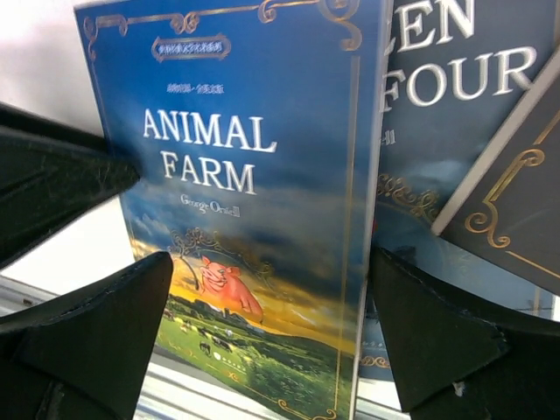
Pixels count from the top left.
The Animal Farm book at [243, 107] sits 2.5 inches from the gripper's fingertips.
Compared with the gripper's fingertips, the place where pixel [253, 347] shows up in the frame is lower.
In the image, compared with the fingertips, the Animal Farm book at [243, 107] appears higher.
